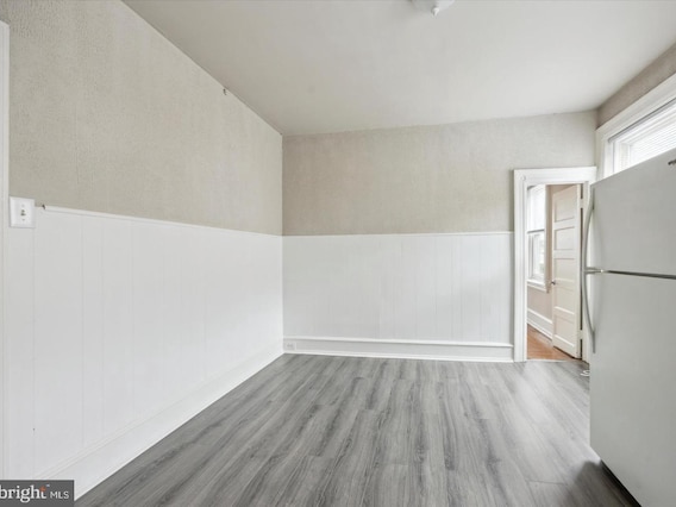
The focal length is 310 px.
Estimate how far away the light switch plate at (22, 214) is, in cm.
134.4
